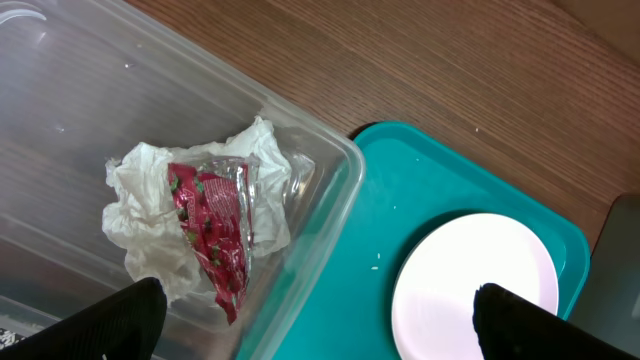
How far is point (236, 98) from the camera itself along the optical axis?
28.9cm

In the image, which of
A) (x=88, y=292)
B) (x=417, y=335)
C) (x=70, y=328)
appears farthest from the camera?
(x=417, y=335)

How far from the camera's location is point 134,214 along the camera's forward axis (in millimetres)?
242

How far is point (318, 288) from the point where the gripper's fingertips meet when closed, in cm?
22.8

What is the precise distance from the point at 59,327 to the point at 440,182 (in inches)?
12.64

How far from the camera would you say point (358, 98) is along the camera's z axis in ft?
1.037

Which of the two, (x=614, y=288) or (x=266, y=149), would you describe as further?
(x=614, y=288)

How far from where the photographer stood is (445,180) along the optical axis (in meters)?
0.333

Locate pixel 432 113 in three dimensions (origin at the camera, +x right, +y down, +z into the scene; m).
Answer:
(0.114, -0.069, 0.331)

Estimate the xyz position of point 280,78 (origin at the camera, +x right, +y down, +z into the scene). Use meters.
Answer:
(-0.038, -0.095, 0.302)

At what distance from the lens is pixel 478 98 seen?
13.39 inches

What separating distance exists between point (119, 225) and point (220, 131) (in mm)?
110

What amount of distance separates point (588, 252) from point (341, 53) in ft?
1.140

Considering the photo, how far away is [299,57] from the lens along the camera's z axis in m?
0.304

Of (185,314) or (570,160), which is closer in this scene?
(185,314)

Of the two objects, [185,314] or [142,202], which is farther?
[185,314]

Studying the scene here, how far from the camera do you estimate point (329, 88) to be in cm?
31.0

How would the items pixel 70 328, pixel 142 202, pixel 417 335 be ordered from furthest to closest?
pixel 417 335, pixel 142 202, pixel 70 328

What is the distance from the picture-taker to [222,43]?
29.1 centimetres

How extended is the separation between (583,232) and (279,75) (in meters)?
0.383

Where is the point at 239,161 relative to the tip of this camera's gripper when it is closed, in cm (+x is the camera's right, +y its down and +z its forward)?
(-6.2, -4.9, 15.5)

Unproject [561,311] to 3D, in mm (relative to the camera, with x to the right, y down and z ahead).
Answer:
(270, 146, 361)

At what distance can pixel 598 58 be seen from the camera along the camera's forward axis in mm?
367

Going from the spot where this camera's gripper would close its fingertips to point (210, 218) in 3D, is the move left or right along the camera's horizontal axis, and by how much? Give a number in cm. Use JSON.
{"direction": "left", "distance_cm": 8.2}

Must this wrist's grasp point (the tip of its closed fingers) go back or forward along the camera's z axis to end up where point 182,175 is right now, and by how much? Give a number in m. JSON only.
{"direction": "forward", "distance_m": 0.146}

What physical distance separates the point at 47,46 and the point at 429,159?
0.351m

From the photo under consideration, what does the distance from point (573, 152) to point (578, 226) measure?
0.281ft
